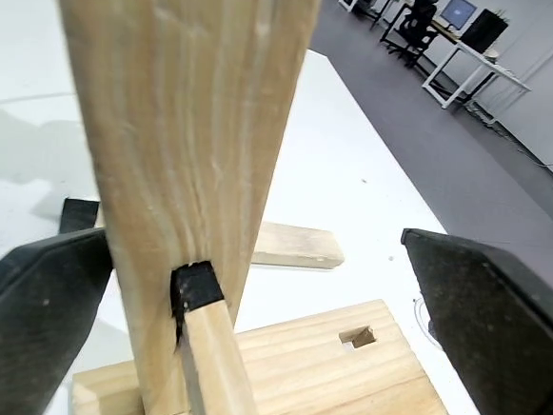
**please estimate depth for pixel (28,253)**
around 5.9 cm

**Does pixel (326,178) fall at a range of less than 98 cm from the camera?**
yep

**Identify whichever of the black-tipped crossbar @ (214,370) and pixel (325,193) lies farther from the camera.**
pixel (325,193)

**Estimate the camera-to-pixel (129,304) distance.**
around 7.8 cm

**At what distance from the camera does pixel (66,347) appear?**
around 6.6 cm

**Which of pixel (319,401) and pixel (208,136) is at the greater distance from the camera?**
pixel (319,401)

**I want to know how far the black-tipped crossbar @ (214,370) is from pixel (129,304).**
around 3.2 cm

